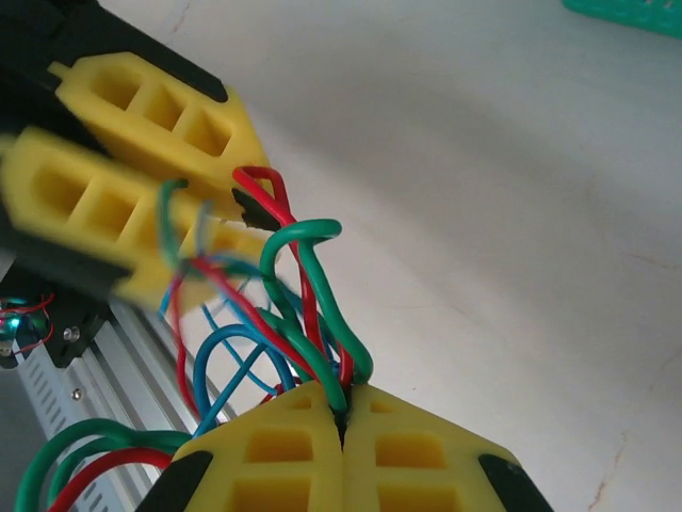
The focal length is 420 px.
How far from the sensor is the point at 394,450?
0.071 m

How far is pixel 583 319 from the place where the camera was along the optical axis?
0.201 metres

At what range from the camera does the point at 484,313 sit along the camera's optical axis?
0.728ft

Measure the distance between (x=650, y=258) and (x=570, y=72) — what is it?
0.359 feet

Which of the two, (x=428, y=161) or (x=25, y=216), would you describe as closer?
(x=25, y=216)

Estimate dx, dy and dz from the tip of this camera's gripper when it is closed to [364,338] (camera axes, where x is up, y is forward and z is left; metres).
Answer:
(-0.015, 0.154, -0.014)

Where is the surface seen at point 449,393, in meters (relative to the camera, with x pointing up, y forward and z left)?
(-0.072, 0.221, -0.058)

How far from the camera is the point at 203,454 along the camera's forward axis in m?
0.063

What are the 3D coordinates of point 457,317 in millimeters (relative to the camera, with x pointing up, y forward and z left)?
(-33, 227, -64)

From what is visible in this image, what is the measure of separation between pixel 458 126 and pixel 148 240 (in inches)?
8.10

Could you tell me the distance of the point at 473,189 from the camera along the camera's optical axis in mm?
238

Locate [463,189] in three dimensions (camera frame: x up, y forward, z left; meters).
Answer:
(0.038, 0.241, -0.071)

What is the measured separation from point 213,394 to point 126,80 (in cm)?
22.9

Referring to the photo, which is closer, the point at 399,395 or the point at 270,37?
the point at 399,395

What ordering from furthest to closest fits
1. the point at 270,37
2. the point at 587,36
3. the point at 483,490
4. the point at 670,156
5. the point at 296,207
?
the point at 270,37 > the point at 296,207 > the point at 587,36 > the point at 670,156 > the point at 483,490

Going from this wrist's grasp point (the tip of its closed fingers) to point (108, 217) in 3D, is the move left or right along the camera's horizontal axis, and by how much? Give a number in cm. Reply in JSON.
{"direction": "left", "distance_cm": 5.5}

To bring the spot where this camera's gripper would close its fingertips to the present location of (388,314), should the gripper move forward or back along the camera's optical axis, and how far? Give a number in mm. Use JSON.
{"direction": "forward", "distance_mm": 151}

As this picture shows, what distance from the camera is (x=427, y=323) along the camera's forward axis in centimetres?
23.4

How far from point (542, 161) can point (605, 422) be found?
0.132m

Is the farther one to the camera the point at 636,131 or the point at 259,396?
the point at 259,396

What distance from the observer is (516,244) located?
0.222 metres

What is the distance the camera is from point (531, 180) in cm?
22.5

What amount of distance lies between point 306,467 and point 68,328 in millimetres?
379

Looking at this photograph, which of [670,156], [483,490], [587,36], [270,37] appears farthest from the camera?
[270,37]

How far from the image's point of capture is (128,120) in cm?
10.1

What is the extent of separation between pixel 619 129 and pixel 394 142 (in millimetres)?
121

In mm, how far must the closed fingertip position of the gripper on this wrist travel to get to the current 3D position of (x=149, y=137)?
79
